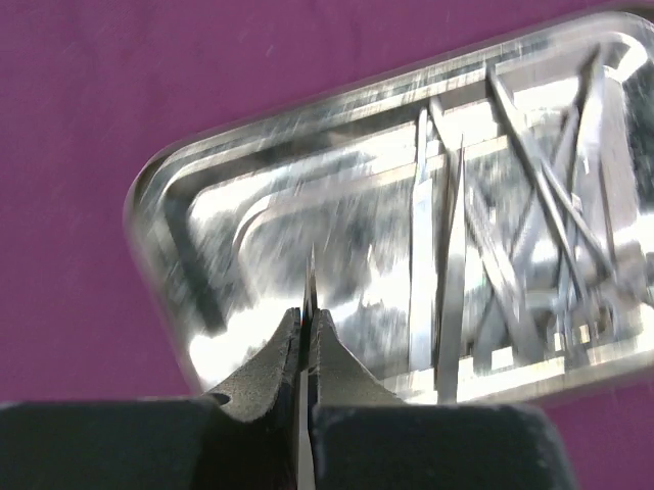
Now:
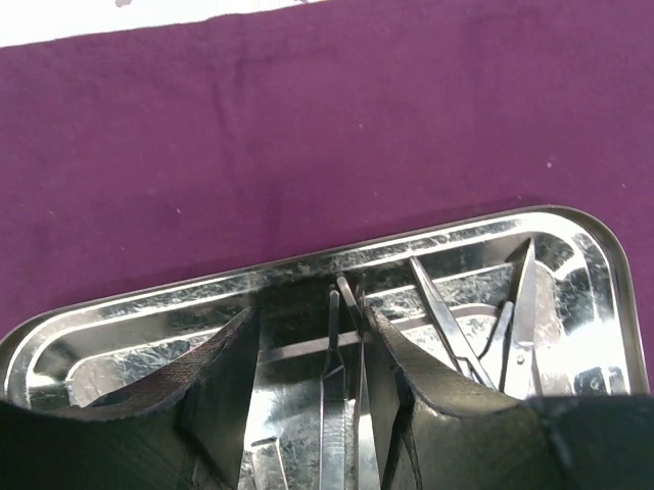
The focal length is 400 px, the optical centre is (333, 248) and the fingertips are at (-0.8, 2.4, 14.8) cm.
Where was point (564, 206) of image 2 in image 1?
[633, 6]
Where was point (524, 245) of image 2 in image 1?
[593, 50]
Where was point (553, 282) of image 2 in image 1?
[620, 86]
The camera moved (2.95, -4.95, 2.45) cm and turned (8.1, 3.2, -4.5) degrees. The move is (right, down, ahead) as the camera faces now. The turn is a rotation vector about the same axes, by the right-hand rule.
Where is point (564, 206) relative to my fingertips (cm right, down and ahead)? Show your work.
Same point in image 1: (633, 6)
Lens distortion: small
Without the rotation = (633, 6) rotated by (-8.1, -3.2, 4.5) degrees = (596, 105)
Shift in y = 105 - 206 = -101 px
Pixels from centre = 105 - 248 = -143 px
Depth = (focal length × move down - pixels from centre × move ahead) / shift = (400 × (-4.95) - (-143) × 2.45) / (-101) = (-1980 - (-350.35)) / (-101) = -1629.65 / (-101) = 16.1 cm
Right of the camera = (x - centre x) × depth / focal length = (564 - 333) × 16.1 / 400 = 9.3 cm
Down from the camera = (y - centre y) × depth / focal length = (206 - 248) × 16.1 / 400 = -1.7 cm
Offset = (right, down, depth) - fingertips = (9.3, -1.7, 16.1) - (-0.8, 2.4, 14.8) = (10.1, -4.1, 1.3) cm
Between the fingers? no
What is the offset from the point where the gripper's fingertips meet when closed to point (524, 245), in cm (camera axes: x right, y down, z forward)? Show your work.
Same point in image 1: (593, 50)
Lens distortion: small
Without the rotation = (593, 50) rotated by (-8.1, -3.2, 4.5) degrees = (561, 139)
Shift in y = 139 - 245 = -106 px
Pixels from centre = 139 - 248 = -109 px
Depth = (focal length × move down - pixels from centre × move ahead) / shift = (400 × (-4.95) - (-109) × 2.45) / (-106) = (-1980 - (-267.05)) / (-106) = -1712.95 / (-106) = 16.2 cm
Right of the camera = (x - centre x) × depth / focal length = (524 - 333) × 16.2 / 400 = 7.7 cm
Down from the camera = (y - centre y) × depth / focal length = (245 - 248) × 16.2 / 400 = -0.1 cm
Offset = (right, down, depth) - fingertips = (7.7, -0.1, 16.2) - (-0.8, 2.4, 14.8) = (8.5, -2.5, 1.4) cm
Between the fingers? no
